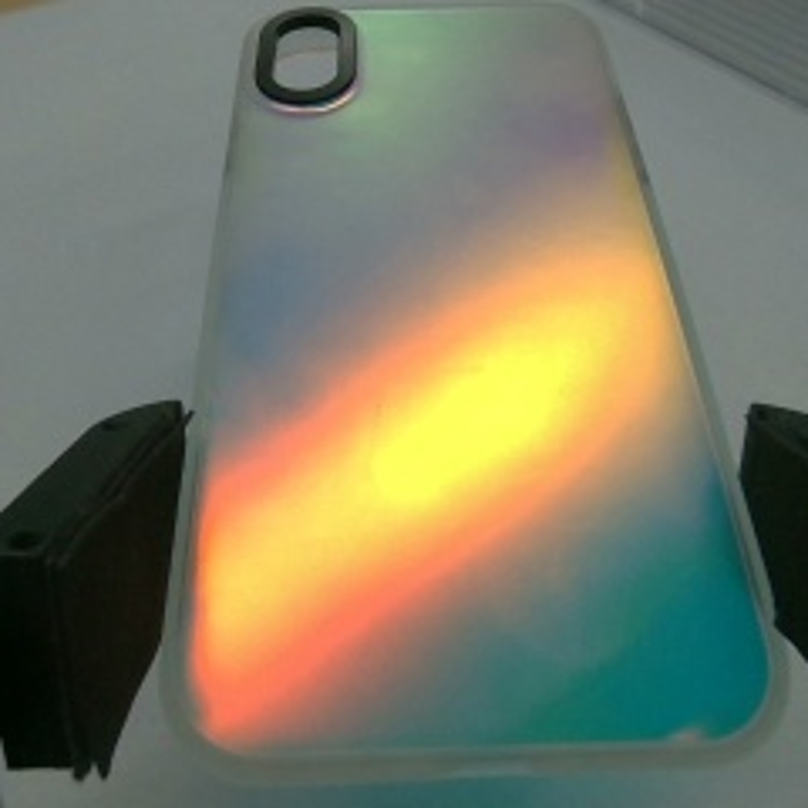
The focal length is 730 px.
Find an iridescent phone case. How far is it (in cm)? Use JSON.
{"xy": [469, 594], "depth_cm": 8.4}
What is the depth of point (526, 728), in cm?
7.8
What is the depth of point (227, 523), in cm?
8.9
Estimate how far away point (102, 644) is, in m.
0.072
